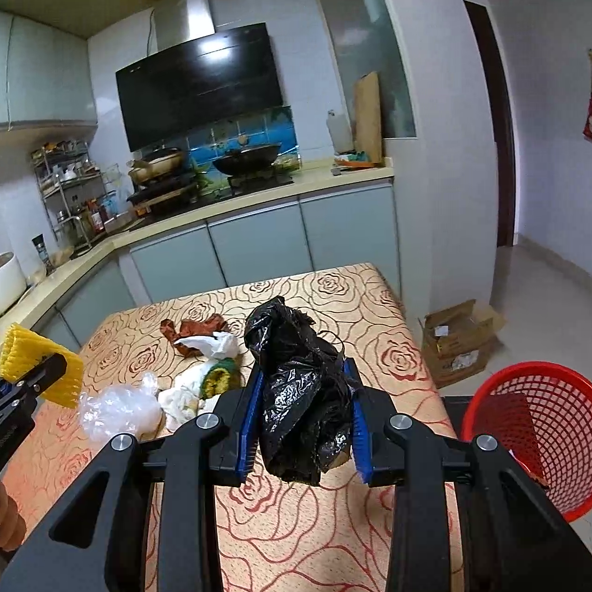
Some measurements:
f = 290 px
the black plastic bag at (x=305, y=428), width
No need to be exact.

3cm

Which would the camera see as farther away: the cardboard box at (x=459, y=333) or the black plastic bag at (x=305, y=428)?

The cardboard box

